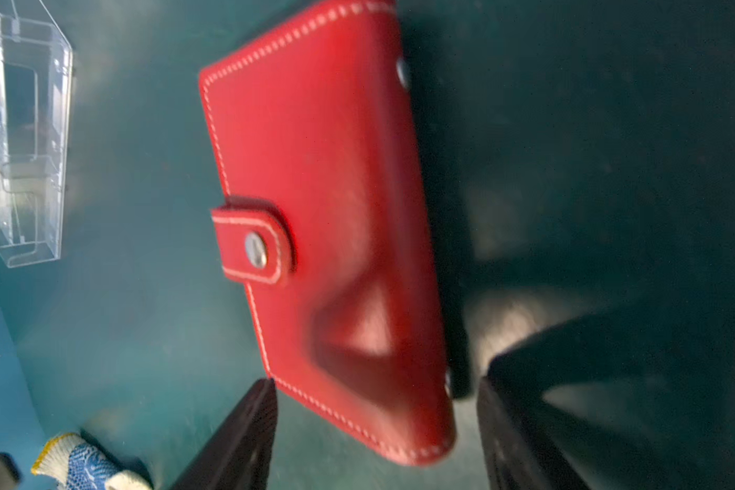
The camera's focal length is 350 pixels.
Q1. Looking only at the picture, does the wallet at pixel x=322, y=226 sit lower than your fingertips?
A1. No.

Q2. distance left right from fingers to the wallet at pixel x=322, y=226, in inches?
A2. Something like 0.7 inches to the left.

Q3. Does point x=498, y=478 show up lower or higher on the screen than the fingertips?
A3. In the shot, point x=498, y=478 appears lower than the fingertips.

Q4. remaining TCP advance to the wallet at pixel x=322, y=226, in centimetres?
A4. Something like 1.6 centimetres.

